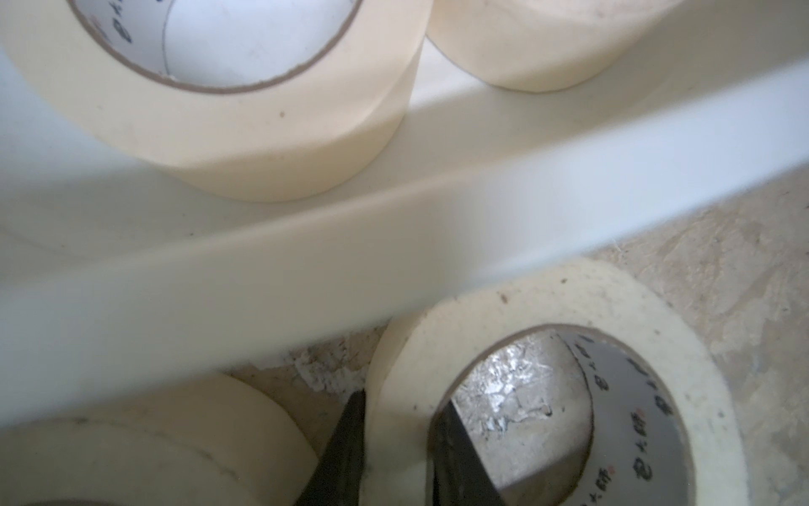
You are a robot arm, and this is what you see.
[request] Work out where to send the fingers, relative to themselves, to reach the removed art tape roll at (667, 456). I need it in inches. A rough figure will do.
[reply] 3 inches right, 0 inches down, 0 inches back
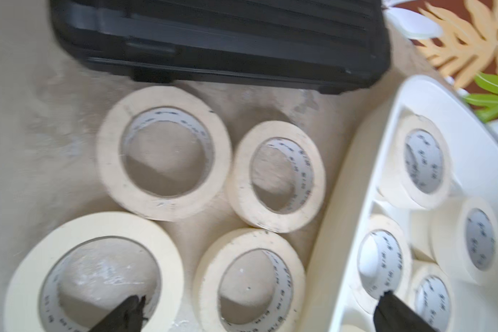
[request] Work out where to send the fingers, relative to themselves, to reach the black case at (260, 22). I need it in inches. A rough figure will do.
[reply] 0 inches left, 4 inches up, 8 inches forward
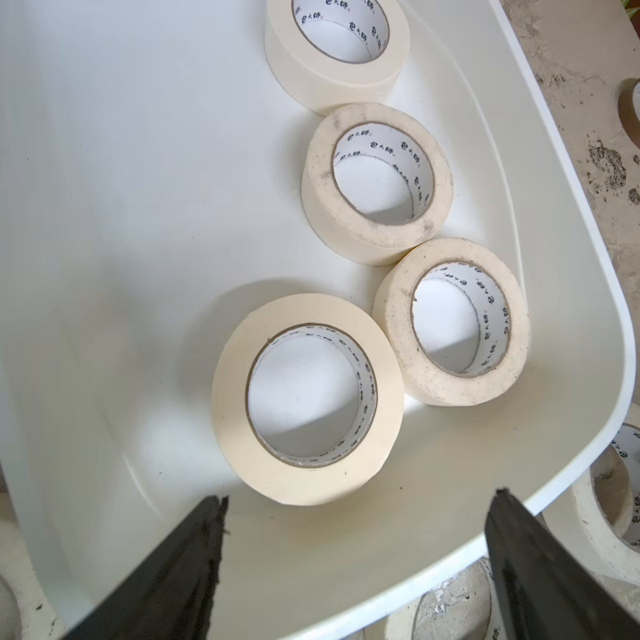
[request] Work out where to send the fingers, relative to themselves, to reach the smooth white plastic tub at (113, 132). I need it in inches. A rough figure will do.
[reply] 7 inches left, 3 inches up, 8 inches forward
